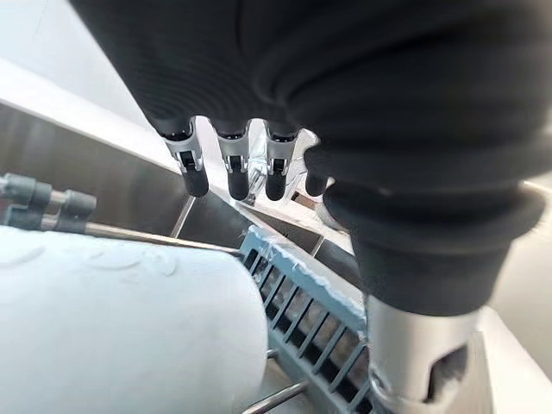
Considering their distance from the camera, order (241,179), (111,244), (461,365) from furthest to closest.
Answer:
(241,179) > (111,244) > (461,365)

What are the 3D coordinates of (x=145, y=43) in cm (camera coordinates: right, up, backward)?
(-3.5, 4.3, -6.6)

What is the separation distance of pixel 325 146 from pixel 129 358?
0.078 metres

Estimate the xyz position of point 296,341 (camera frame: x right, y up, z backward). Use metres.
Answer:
(0.012, -0.117, -0.237)

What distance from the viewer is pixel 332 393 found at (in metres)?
0.203

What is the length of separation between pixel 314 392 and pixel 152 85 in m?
0.233

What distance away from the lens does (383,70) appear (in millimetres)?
50

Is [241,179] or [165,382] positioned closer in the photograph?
[165,382]

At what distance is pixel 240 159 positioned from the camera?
0.585 feet

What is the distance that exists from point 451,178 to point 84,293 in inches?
3.82

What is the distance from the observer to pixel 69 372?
2.52 inches

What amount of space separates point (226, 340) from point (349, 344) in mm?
153

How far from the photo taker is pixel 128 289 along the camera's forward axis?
81 mm

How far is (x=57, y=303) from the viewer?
0.227 ft

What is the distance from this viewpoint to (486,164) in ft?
0.160

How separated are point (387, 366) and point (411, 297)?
0.094 ft

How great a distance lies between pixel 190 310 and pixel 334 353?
16.9 centimetres

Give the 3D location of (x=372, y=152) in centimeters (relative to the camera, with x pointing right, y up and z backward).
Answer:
(1.9, 1.3, -5.5)

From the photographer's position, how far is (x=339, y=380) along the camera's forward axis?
20.5 centimetres

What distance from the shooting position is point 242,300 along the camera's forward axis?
0.333 feet

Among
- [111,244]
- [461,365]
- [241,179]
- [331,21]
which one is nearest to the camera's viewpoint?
[331,21]

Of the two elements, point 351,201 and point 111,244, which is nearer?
point 351,201
